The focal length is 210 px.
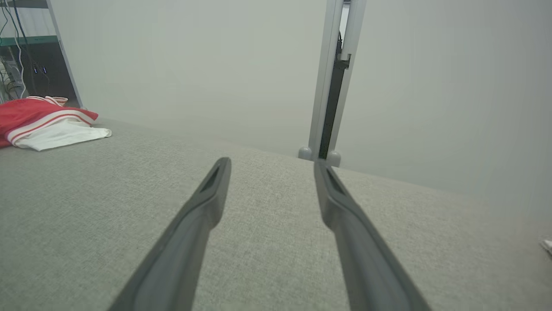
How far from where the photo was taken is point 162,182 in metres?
0.24

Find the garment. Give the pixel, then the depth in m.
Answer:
(43, 121), 0.329 m

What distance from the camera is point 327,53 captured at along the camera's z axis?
509mm

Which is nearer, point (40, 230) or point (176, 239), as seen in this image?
point (176, 239)

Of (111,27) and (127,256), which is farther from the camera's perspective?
(111,27)

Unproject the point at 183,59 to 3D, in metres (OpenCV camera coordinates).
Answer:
(-0.280, -0.288, 0.642)

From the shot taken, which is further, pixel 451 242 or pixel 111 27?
pixel 111 27

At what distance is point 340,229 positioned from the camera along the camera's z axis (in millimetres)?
77

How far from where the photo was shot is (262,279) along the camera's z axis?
14.9 centimetres

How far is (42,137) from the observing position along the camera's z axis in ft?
1.01

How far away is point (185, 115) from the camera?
0.73 metres

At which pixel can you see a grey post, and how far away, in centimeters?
(332, 86), 55.3 centimeters

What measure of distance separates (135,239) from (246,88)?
1.687 ft

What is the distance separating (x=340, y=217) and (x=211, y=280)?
0.12m

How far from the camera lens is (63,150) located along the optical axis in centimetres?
30.3

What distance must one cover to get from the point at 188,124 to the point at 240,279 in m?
0.69

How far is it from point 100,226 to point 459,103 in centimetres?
65.7

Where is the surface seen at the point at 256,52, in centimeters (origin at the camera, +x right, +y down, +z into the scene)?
(-4.8, -26.9, 55.9)

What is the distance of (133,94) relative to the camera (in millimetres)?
774
